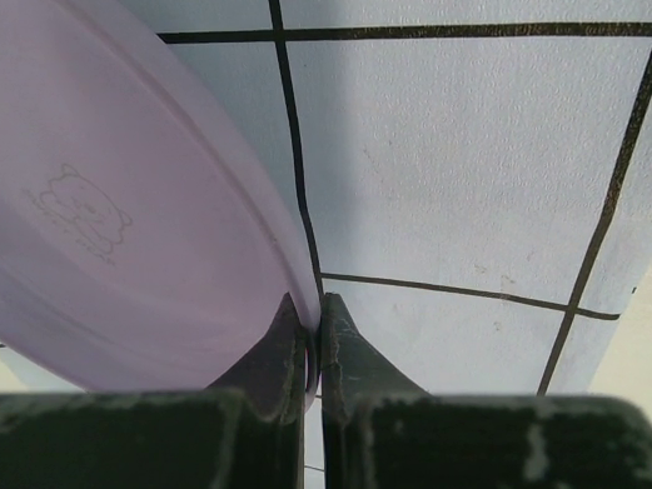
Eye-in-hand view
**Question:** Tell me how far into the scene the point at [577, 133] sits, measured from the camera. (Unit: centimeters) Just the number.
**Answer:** 11.5

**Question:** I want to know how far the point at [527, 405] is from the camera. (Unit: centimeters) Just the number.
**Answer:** 3.4

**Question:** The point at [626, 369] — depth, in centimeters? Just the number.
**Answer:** 16.4

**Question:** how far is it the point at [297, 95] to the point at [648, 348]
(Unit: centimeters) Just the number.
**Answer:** 13.5

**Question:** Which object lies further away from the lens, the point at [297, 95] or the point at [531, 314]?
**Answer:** point at [531, 314]

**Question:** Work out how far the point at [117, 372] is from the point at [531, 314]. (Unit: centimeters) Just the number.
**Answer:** 17.5

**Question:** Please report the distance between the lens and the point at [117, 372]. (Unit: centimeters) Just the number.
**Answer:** 21.8

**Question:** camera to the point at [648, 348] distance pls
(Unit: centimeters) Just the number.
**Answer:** 15.5

